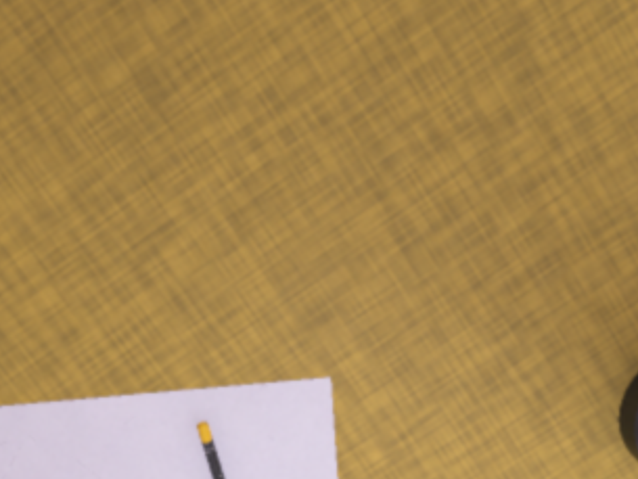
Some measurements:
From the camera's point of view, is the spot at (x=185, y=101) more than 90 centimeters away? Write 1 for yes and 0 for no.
0
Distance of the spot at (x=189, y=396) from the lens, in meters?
0.40 meters
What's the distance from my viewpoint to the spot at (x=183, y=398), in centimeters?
40 centimeters
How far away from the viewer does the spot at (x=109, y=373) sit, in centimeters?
39 centimeters
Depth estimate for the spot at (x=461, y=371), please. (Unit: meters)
0.42 meters
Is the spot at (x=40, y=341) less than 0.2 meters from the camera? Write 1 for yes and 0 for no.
0
